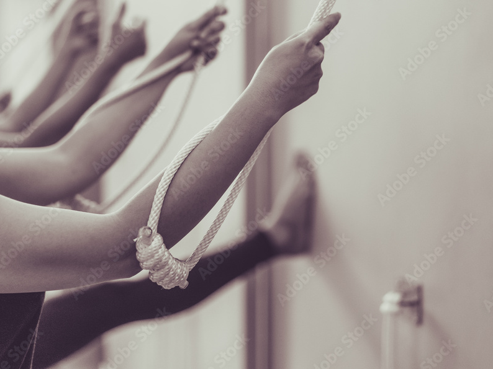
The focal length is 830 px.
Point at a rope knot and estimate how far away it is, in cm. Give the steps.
Pixel: (160, 260)
Opposite edges: (138, 233), (182, 288)
Apparent size = √((182 - 138)² + (288 - 233)²) = 70 px
Actual size ≈ 9.0 cm
Depth = focal length · actual size / apparent size = 830 · 9.0 / 70 = 106.7 cm
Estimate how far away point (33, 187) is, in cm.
144.7
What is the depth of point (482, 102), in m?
1.276
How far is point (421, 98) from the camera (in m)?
1.413
